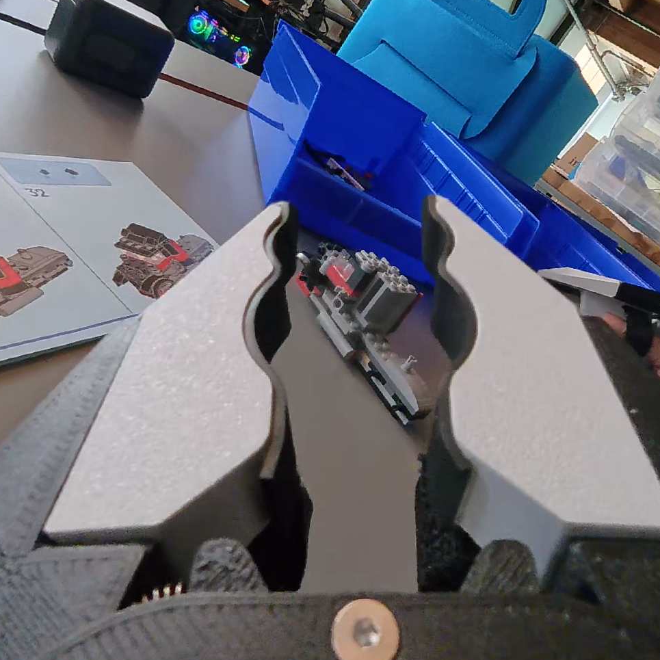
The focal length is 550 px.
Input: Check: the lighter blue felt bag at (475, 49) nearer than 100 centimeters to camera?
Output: Yes
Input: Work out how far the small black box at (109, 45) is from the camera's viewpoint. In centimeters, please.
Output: 39.8 centimeters
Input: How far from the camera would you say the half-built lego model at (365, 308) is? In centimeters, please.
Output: 32.1 centimeters
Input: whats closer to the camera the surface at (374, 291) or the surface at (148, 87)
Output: The surface at (374, 291)
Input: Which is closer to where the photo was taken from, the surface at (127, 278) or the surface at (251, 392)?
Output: The surface at (251, 392)
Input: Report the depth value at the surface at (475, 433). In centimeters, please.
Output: 7.5 centimeters
